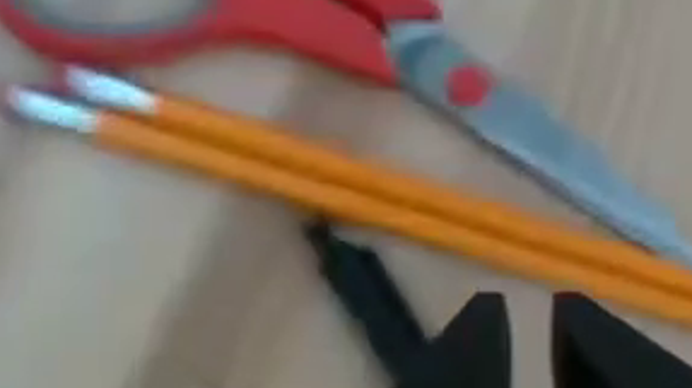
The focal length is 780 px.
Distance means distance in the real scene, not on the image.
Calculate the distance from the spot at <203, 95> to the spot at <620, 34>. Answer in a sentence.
The estimated distance from the spot at <620, 34> to the spot at <203, 95> is 109mm.
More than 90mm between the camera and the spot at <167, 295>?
Yes.
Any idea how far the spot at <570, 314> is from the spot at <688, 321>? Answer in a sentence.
The distance from the spot at <570, 314> to the spot at <688, 321> is 125mm.
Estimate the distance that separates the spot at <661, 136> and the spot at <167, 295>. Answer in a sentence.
The actual distance between the spot at <661, 136> and the spot at <167, 295> is close to 131mm.
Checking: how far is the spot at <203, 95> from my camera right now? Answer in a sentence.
The camera's distance to the spot at <203, 95> comes out to 181mm.
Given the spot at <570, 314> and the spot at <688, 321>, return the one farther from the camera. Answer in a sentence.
Ranking the spot at <570, 314> and the spot at <688, 321> by depth, the farther comes out as the spot at <688, 321>.
